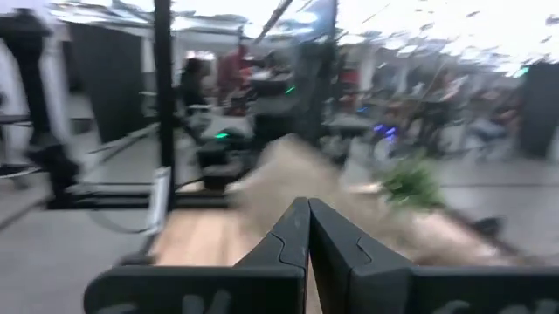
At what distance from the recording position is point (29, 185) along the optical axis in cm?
283.5

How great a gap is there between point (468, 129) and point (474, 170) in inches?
28.85

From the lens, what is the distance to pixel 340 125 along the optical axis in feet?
4.280

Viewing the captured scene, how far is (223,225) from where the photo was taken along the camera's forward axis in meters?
0.641

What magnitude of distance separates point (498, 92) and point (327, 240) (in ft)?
17.183

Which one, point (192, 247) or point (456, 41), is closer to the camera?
point (192, 247)

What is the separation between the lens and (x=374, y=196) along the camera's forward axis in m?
0.805

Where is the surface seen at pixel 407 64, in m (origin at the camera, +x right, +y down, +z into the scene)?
(1.917, -1.413, 4.257)

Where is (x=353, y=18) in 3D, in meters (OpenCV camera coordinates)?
(1.072, -2.059, 4.151)

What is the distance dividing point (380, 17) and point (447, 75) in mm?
1323

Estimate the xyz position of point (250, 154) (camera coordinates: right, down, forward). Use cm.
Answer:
(-3.8, -0.5, 36.2)

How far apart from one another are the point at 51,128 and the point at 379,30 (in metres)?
4.432

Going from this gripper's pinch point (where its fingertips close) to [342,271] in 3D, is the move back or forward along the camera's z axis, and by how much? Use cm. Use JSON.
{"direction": "back", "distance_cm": 4.4}

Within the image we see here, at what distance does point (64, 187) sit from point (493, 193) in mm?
4006

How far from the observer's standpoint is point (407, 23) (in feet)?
13.428

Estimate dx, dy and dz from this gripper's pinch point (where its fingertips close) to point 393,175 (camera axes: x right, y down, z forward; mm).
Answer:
(263, 23, 576)

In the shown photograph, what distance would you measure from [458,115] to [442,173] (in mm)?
1134

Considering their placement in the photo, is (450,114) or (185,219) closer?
(185,219)

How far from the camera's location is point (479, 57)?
4.071 metres

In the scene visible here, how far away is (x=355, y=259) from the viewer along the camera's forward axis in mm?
61

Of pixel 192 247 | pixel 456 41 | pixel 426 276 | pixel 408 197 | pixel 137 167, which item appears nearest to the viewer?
pixel 426 276

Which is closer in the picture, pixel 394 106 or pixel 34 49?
pixel 34 49

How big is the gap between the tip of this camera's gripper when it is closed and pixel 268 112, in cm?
26.9

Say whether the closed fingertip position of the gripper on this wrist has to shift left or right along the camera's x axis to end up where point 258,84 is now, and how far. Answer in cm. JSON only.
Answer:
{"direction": "left", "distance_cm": 4.1}

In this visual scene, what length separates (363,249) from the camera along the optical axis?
0.065 meters

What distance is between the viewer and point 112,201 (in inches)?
26.77

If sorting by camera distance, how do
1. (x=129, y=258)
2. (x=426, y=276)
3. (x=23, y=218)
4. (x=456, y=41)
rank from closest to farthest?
(x=426, y=276) < (x=129, y=258) < (x=23, y=218) < (x=456, y=41)
